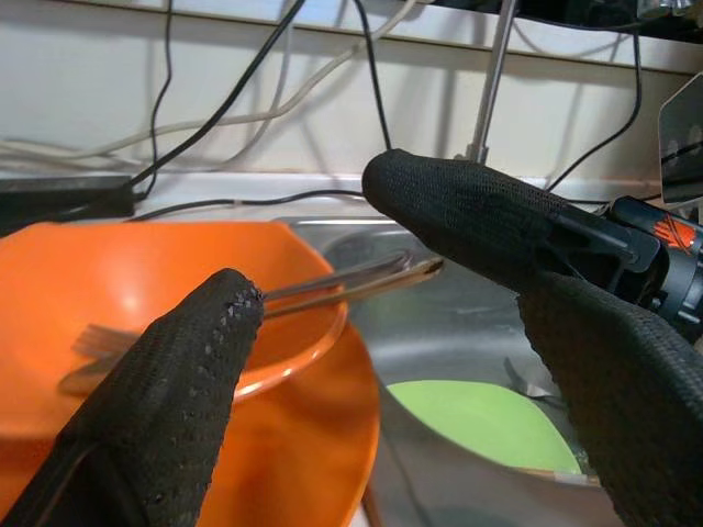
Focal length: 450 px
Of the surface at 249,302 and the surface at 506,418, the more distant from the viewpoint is the surface at 506,418.
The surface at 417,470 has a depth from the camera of 208 millimetres.
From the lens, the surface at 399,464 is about 209 millimetres away.
